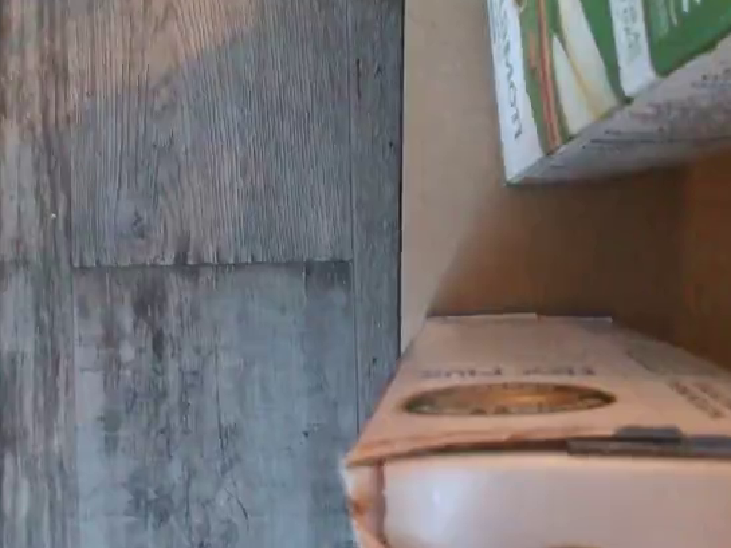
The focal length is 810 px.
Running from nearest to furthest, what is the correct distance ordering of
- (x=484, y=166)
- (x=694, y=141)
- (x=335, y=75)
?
(x=694, y=141)
(x=484, y=166)
(x=335, y=75)

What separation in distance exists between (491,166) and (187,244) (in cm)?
15.9

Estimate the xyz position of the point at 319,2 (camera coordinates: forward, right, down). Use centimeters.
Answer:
(37.8, -2.1, -12.6)

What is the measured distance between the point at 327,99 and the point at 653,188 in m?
0.158

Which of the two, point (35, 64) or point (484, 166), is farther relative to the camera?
point (35, 64)

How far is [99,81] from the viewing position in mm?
386

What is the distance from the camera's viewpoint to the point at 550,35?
0.183 meters

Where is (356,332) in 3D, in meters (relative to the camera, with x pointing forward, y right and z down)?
(0.377, -0.004, 0.028)

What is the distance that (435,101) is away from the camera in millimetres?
296

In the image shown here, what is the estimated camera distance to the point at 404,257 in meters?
0.299

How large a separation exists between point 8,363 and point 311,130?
0.181 m

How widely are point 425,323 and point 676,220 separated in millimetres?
97

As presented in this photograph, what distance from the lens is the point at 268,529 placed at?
1.249ft

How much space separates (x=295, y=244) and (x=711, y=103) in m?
0.258

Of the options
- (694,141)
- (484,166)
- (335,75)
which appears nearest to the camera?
(694,141)

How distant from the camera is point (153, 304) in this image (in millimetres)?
384

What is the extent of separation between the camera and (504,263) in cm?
29.3

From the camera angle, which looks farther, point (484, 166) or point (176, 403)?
point (176, 403)

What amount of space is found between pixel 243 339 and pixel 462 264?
0.131 meters

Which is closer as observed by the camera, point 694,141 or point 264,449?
point 694,141

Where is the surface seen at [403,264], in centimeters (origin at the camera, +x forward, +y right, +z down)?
(29.9, 1.4, -0.3)

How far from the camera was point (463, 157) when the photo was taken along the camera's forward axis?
0.295m

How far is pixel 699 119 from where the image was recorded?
0.154 meters
